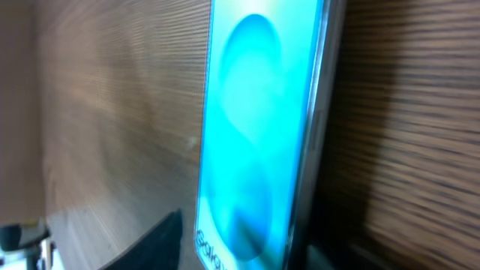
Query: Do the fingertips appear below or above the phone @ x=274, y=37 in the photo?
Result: In the photo, the fingertips are below the phone @ x=274, y=37.
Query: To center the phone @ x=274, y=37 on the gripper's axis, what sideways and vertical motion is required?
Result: It's 13 mm right and 67 mm up in the gripper's frame.
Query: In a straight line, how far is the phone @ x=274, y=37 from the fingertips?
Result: Looks like 70 mm.
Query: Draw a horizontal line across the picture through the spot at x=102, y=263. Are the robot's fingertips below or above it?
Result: The robot's fingertips appear above the spot at x=102, y=263 in the picture.
